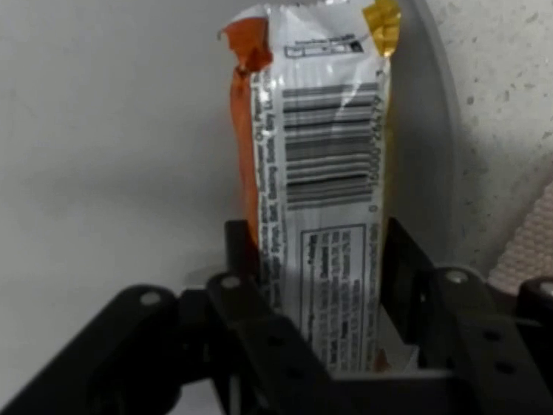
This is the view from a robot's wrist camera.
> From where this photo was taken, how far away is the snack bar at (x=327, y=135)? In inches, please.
Estimated at 5.8in.
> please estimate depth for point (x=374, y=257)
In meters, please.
About 0.160m.
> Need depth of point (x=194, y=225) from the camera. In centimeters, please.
About 19.3cm.
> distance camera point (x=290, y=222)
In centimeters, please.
Point (x=290, y=222) sits about 15.2cm away.
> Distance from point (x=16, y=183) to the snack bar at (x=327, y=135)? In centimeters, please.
It's about 10.9cm.
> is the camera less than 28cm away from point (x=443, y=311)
Yes.
